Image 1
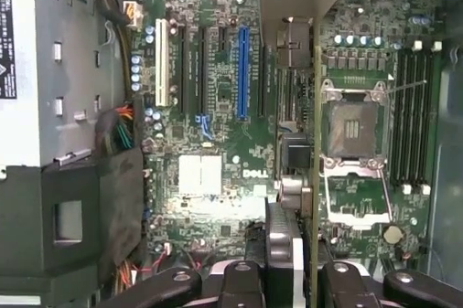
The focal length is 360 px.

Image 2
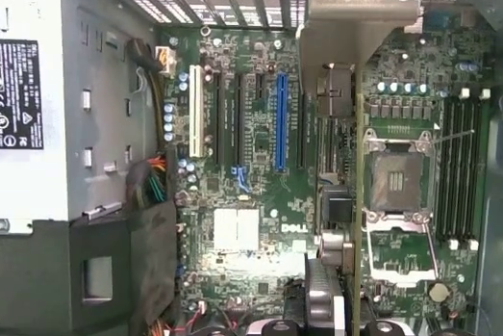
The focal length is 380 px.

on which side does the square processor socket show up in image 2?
right

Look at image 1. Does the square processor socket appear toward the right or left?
right

